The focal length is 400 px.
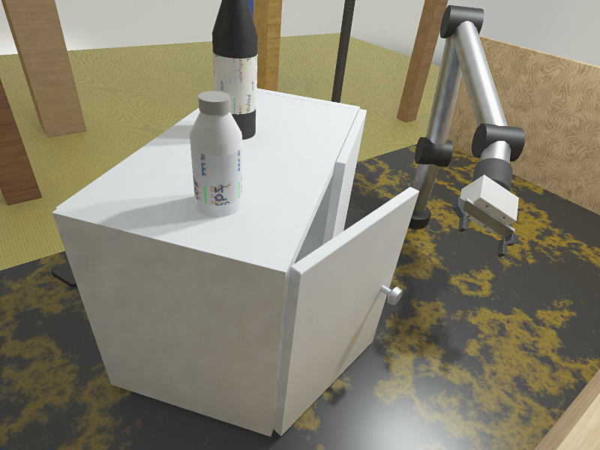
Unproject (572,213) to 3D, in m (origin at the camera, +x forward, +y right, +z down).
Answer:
(1.125, 0.771, -0.033)

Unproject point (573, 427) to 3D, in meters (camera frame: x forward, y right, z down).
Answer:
(0.307, 0.211, 0.157)

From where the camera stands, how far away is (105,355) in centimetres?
55.1

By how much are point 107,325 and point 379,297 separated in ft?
1.236

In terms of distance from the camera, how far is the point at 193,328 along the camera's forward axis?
1.505 ft

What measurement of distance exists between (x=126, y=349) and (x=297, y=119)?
435 mm

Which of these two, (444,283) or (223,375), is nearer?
(223,375)

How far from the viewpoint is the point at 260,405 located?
51.5 centimetres

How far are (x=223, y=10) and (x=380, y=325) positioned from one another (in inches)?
22.40

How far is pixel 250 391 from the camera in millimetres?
503

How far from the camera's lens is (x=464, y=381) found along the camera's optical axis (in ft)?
2.157

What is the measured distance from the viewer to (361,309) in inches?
22.09

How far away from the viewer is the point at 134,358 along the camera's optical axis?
1.753 feet

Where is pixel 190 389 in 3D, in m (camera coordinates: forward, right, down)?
(0.541, -0.149, 0.224)

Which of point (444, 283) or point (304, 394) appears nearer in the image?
point (304, 394)

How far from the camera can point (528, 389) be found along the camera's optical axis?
655 mm

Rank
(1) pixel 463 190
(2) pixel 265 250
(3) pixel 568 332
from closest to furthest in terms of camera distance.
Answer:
(2) pixel 265 250 → (1) pixel 463 190 → (3) pixel 568 332

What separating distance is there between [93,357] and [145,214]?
0.347 m

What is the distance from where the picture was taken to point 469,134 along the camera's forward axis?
137.3 cm

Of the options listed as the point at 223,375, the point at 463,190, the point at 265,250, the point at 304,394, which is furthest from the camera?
the point at 463,190

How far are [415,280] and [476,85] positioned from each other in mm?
402

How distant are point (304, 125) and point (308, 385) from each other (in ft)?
1.306
